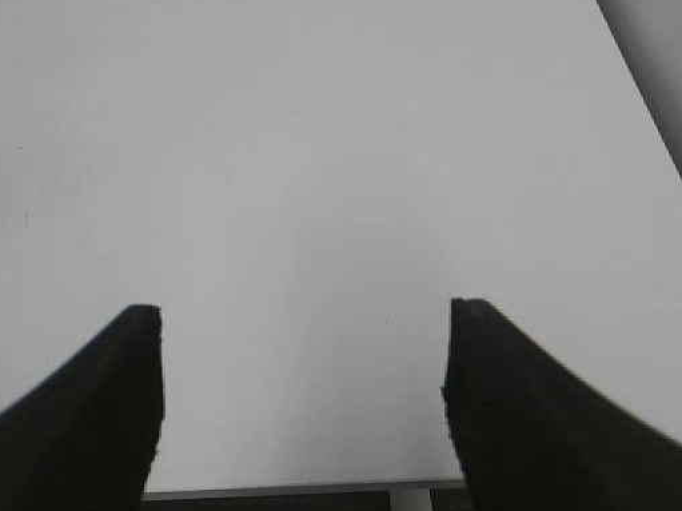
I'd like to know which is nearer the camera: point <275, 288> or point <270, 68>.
Point <275, 288>.
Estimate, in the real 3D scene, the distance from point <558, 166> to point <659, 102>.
Around 5.6 inches.
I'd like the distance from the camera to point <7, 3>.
Around 19.8 inches.
